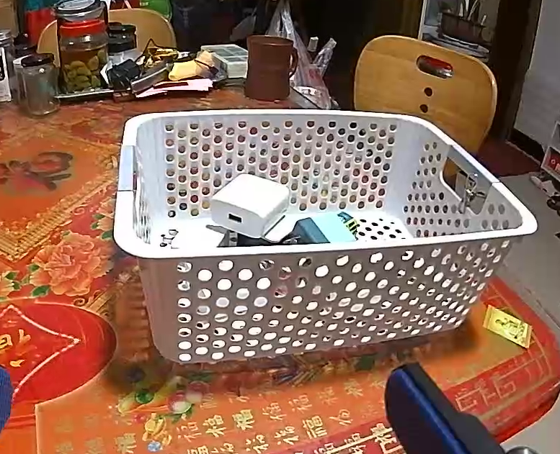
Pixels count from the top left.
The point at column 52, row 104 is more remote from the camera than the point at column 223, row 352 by 0.41 metres.
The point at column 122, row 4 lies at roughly 1.13 metres from the camera.
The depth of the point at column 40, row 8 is 1.03 metres.
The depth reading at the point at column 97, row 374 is 0.31 metres.
